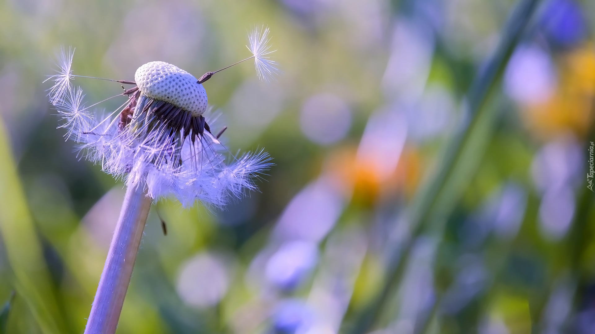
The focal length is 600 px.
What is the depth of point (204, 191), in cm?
12.2
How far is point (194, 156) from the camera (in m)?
0.12
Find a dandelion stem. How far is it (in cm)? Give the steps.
Pixel: (119, 263)
Opposite edges: (99, 333), (141, 185)
Size in pixels = sqrt((141 - 99)^2 + (333 - 185)^2) = 154 px
Actual size ≈ 2.4 cm
Depth = focal length * actual size / size in pixels = 600 * 2.4 / 154 = 9.4 cm
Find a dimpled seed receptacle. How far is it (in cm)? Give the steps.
Pixel: (171, 86)
Opposite edges: (137, 69), (206, 104)
Size in pixels = sqrt((206 - 137)^2 + (104 - 69)^2) = 77 px
Actual size ≈ 1.3 cm
Depth = focal length * actual size / size in pixels = 600 * 1.3 / 77 = 10.1 cm
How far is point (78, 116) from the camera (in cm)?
12.7
